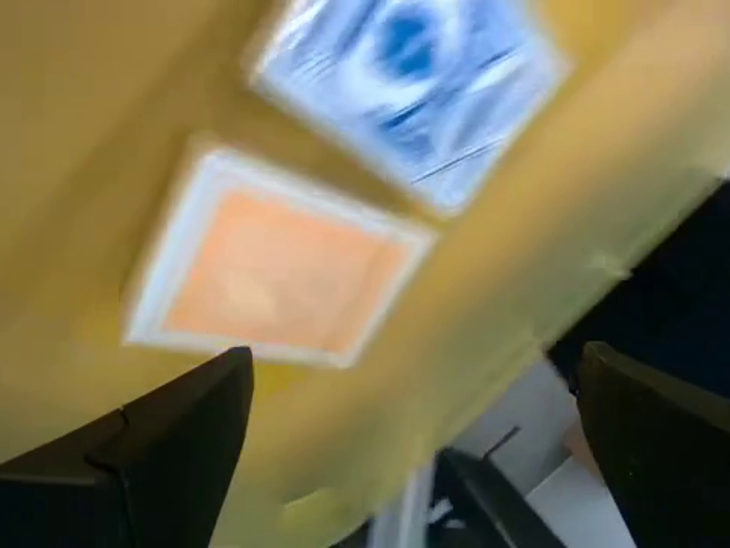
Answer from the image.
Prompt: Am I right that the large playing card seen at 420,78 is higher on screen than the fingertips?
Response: Yes.

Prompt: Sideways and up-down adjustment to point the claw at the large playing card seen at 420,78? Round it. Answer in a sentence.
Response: Move the gripper 0.01 meters right and 0.06 meters up.

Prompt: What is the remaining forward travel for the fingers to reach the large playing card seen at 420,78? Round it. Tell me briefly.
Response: About 0.06 meters.

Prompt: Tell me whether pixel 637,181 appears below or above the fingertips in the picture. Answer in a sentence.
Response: In the picture, pixel 637,181 is above the fingertips.

